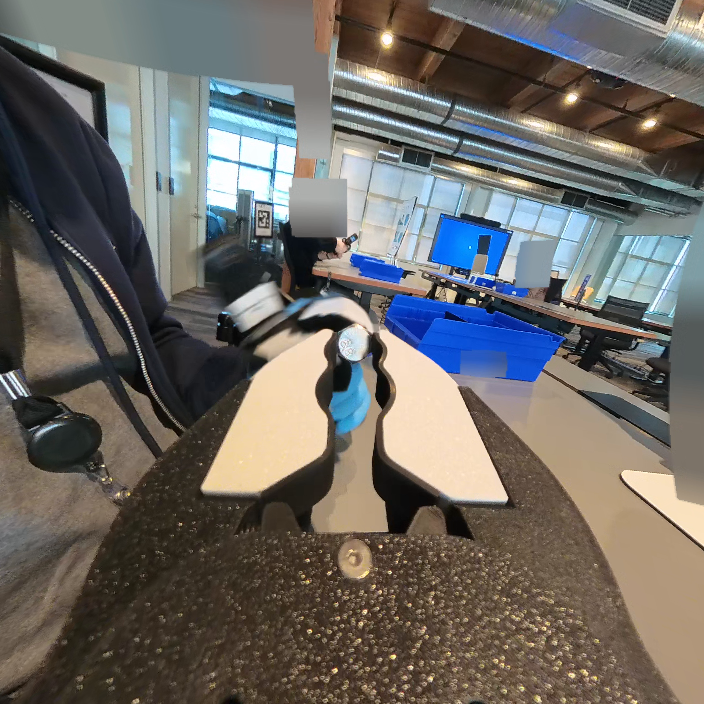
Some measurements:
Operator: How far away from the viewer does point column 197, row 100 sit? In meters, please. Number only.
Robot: 3.31
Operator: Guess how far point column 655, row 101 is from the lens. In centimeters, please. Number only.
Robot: 331
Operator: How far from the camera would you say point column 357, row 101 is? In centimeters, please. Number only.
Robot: 407
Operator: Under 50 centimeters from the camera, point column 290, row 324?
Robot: yes
